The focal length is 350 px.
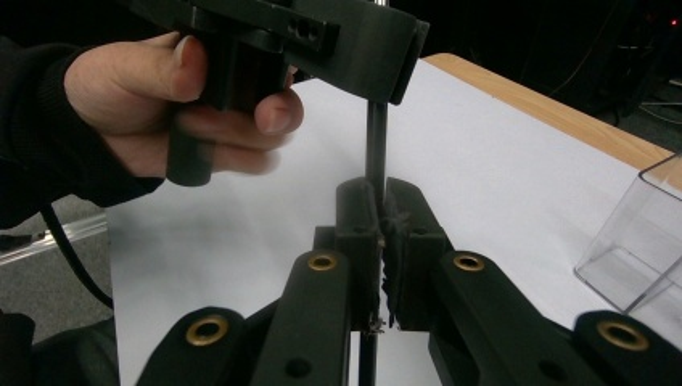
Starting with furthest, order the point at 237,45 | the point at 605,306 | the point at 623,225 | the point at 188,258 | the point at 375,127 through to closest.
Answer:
the point at 188,258
the point at 605,306
the point at 623,225
the point at 237,45
the point at 375,127

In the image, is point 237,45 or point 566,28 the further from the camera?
point 566,28

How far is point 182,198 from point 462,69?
0.493 meters

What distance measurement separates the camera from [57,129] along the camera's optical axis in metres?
0.180

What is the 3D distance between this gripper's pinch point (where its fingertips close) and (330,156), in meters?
0.300

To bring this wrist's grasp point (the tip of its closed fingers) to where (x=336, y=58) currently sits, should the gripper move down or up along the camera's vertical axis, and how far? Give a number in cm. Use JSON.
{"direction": "up", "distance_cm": 4.5}

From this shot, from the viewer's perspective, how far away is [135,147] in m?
0.191

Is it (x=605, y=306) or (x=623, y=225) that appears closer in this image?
(x=623, y=225)

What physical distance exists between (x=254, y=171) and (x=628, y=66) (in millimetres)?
1789

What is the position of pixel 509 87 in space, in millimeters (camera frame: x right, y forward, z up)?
(267, 546, 167)

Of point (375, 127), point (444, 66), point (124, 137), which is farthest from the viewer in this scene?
point (444, 66)

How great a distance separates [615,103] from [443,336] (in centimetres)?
185.3

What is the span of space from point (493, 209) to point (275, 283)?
8.36 inches

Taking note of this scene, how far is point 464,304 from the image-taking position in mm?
61

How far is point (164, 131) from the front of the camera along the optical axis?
194 mm

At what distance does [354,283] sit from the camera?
3.10 inches

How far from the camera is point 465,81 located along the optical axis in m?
0.569

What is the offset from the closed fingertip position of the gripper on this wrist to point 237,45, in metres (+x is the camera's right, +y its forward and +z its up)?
(-0.051, 0.029, 0.069)

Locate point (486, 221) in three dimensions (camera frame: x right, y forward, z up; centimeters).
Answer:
(13.6, 32.3, -2.5)

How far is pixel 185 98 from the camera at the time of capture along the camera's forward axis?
145 mm

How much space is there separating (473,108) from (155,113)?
0.407 meters

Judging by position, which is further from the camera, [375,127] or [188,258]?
[188,258]

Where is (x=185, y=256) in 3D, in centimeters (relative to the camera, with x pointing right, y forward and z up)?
(-13.8, 31.2, -5.6)

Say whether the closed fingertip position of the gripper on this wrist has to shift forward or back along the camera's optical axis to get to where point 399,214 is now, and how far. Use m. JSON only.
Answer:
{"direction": "back", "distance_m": 0.030}

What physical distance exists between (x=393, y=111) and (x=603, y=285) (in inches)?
12.00

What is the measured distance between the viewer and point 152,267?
305mm

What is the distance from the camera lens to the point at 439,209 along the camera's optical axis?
337mm
